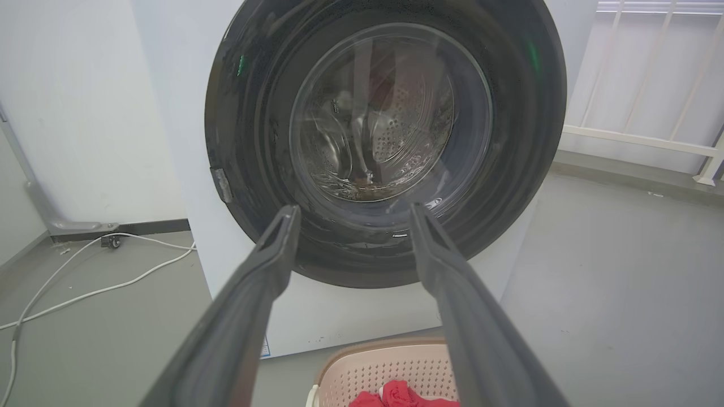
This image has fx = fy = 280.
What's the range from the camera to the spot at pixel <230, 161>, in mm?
approximately 356 millimeters
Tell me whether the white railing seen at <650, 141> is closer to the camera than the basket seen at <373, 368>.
no
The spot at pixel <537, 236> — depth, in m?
approximately 1.034 meters
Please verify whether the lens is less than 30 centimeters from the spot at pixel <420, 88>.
no
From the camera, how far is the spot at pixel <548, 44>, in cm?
approximately 34.1 centimeters
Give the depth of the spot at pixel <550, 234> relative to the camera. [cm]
approximately 104.0 centimeters
